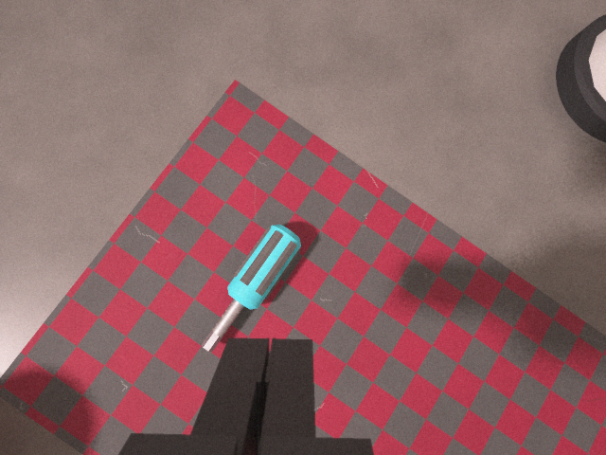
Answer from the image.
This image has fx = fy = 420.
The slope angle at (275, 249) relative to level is 8 degrees.
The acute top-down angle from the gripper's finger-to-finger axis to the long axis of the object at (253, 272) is 57 degrees.
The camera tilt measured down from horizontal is 80 degrees.
